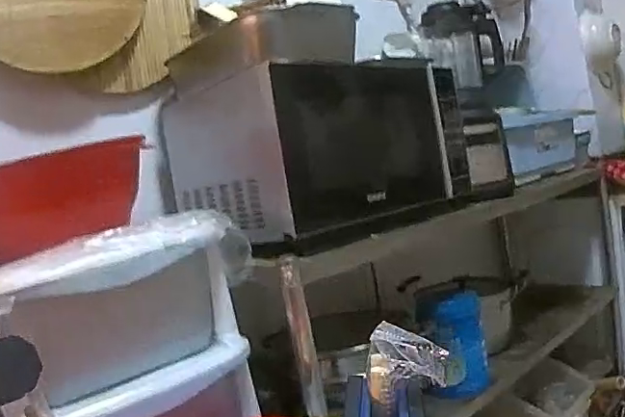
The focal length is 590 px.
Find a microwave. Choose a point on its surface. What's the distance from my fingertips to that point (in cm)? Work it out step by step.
Where the fingertips would meet: at (386, 414), depth ~ 12.9 cm
Microwave: at (315, 155), depth ~ 86.4 cm
Forward = object depth - fingertip depth = 86.4 - 12.9 = 73.5 cm
Right of the fingertips ~ -9.9 cm
Down from the fingertips ~ -17.8 cm
Distance = sqrt(forward**2 + right**2 + down**2) = sqrt(73.5**2 + (-9.9)**2 + (-17.8)**2) = 76.3 cm
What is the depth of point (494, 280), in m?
1.360
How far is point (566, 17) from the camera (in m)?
1.857
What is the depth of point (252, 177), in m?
0.867
